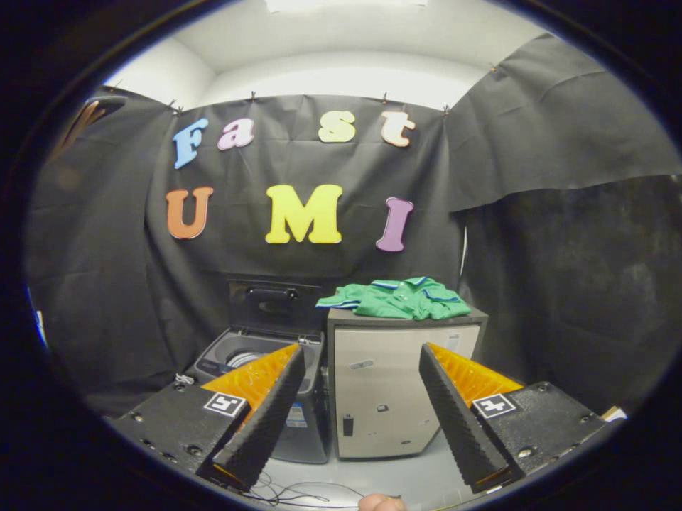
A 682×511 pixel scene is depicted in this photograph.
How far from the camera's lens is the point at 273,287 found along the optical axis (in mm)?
773

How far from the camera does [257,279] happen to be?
1.079m

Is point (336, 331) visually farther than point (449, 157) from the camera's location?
No

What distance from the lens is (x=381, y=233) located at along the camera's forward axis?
1.090 meters

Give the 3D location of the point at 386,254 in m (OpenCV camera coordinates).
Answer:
(0.223, -0.006, 1.103)

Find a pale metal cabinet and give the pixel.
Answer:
(396,383)

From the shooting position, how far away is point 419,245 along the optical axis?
43.17 inches

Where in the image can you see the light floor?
(396,475)

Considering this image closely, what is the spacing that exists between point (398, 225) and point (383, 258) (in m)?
0.202

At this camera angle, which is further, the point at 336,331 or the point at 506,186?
the point at 506,186

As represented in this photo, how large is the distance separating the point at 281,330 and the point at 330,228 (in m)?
0.569

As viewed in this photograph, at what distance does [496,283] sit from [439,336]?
0.554 m

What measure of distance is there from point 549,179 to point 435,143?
30.75 inches

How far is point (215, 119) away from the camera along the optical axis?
3.229 ft

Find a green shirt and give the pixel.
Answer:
[400, 298]

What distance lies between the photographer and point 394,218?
3.565ft

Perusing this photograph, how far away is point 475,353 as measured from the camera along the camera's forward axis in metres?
0.479

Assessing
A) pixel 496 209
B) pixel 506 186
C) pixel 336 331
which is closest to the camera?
pixel 336 331

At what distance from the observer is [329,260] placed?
1.088 meters

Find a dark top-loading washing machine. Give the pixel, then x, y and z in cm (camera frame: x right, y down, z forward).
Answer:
(310,414), at (-9.9, 47.9, 45.8)

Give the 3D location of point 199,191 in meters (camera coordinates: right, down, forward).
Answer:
(-0.780, -0.392, 1.024)
